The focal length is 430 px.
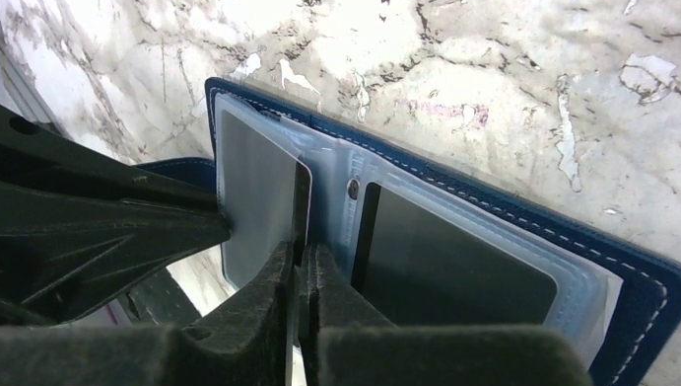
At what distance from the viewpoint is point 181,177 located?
199 mm

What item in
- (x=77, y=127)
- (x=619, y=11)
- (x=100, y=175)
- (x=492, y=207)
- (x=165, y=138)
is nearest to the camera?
(x=619, y=11)

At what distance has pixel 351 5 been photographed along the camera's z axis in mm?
119

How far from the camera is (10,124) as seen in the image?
0.469 ft

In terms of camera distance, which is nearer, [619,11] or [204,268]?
[619,11]

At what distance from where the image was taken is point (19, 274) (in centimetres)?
15.1

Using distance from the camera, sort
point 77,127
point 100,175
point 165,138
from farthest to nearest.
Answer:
1. point 77,127
2. point 165,138
3. point 100,175

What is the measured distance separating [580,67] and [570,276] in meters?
0.04

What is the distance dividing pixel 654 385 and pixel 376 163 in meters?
0.08

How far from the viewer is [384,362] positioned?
3.2 centimetres

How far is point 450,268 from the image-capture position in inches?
4.29

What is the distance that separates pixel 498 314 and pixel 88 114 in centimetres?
33.0

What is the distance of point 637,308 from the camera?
0.09 meters

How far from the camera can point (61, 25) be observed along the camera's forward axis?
1.010ft

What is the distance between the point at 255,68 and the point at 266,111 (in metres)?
0.02

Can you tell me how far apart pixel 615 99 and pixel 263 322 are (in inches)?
3.07

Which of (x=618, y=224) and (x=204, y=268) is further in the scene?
(x=204, y=268)

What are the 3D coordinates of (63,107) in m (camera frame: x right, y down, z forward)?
(-0.245, -0.076, 0.365)

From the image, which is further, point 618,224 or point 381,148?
point 381,148

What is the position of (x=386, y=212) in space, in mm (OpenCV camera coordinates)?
(13, 6, 121)

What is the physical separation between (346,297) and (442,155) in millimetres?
45

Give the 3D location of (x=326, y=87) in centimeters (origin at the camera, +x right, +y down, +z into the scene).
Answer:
(-0.5, -3.3, 13.4)

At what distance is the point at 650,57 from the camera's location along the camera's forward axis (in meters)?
0.08
